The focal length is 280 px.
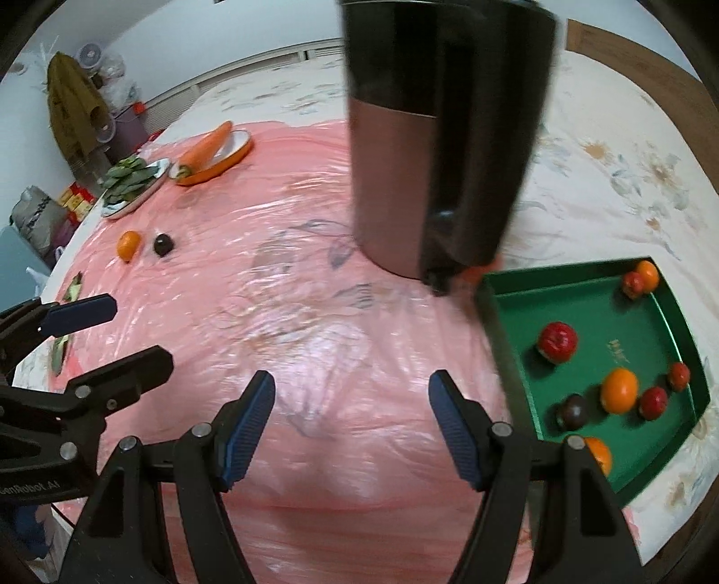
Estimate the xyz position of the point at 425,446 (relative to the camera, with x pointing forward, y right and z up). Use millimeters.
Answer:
(154, 47, -92)

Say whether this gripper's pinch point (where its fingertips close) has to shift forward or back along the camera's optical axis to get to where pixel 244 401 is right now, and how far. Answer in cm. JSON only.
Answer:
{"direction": "back", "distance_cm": 3.9}

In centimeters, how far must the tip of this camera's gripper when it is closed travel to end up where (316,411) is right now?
6.8

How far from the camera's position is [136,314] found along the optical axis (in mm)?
250

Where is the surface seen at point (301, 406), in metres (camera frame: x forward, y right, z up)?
(0.182, -0.035, -0.073)

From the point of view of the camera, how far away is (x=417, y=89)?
0.380ft

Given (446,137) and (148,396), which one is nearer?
(446,137)

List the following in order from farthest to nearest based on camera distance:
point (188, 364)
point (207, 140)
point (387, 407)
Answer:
point (207, 140) → point (188, 364) → point (387, 407)

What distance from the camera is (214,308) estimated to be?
0.24 metres

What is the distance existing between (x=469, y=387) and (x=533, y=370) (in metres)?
0.06

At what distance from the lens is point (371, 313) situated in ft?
0.73

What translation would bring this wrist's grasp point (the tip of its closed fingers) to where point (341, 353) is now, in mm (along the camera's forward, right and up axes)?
(74, -9, -2)

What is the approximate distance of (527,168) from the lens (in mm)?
94

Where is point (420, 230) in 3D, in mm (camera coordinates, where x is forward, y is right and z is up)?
(205, 53, 55)

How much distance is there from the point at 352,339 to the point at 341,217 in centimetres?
14.9

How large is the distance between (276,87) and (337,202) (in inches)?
28.80

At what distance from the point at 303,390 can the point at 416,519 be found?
0.12 m

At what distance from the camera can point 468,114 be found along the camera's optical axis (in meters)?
0.12

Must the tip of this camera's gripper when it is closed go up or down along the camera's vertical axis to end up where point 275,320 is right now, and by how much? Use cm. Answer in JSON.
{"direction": "up", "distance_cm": 2.1}

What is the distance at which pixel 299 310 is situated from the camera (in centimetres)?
22.7

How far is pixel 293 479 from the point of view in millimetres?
149

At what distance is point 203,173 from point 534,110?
1.507 ft

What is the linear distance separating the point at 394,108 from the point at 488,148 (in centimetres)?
7.3

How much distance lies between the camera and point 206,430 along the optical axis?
2.84 inches

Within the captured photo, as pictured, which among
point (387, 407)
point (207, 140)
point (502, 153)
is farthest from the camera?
point (207, 140)

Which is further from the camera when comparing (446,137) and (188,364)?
(188,364)
